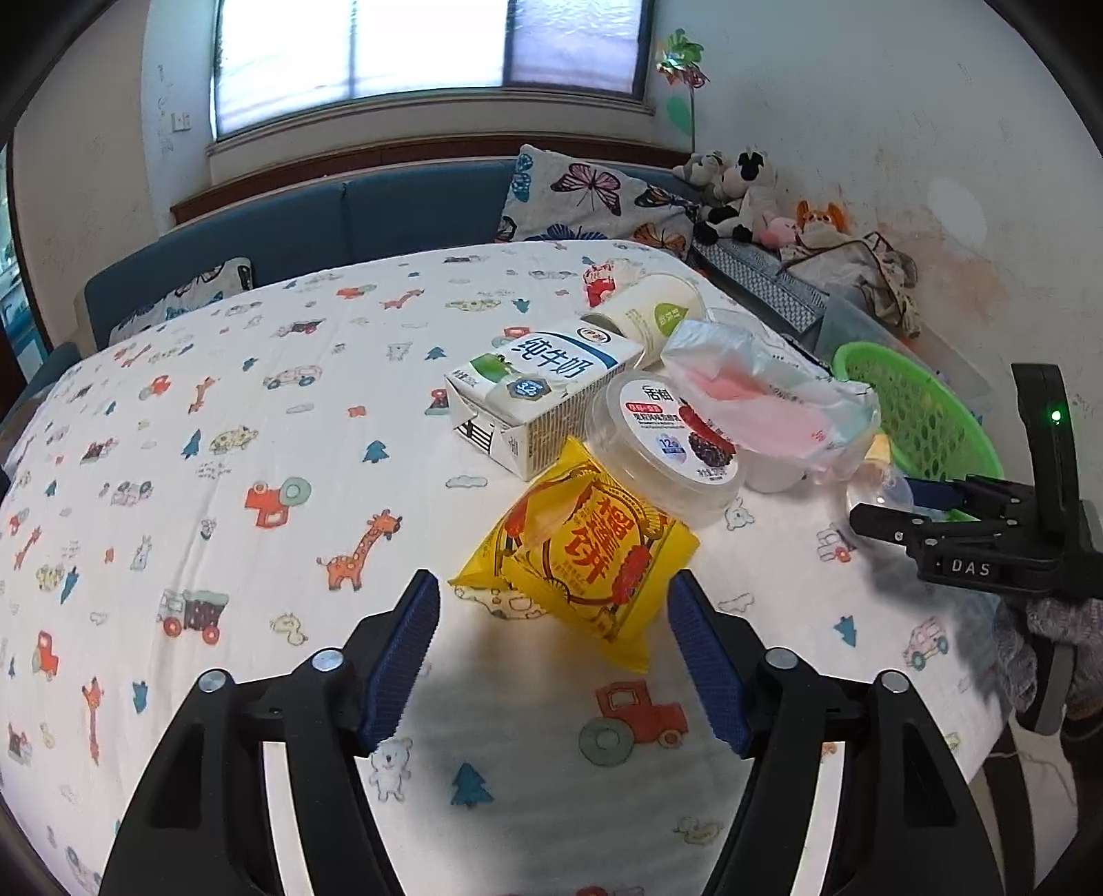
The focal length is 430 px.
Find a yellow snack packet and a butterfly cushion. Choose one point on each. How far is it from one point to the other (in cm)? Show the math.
Yellow snack packet: at (587, 559), depth ≈ 15.0 cm
Butterfly cushion: at (593, 200), depth ≈ 101.9 cm
Gap across the image ≈ 79.4 cm
Depth gap = 101.9 − 15.0 = 86.9 cm
Straight-line distance = √(gap across the image² + depth gap²) = √(79.4² + 86.9²) = 117.7 cm
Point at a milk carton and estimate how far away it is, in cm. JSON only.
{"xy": [538, 393], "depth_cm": 20.9}
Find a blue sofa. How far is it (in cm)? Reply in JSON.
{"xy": [387, 214], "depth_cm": 98.4}
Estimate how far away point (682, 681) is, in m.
0.157
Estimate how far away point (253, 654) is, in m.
0.146
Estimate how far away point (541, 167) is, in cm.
96.9
